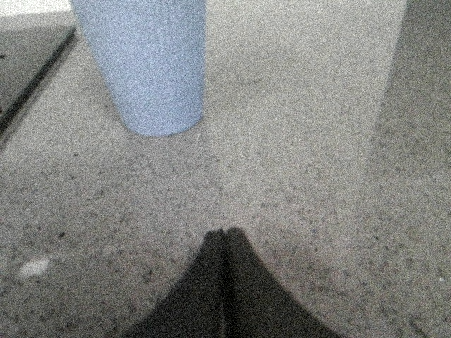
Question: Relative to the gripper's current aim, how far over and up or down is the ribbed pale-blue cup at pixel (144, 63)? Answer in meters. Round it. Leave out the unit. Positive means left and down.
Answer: (+0.05, -0.05)

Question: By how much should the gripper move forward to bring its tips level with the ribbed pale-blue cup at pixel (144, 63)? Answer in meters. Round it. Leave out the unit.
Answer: 0.10

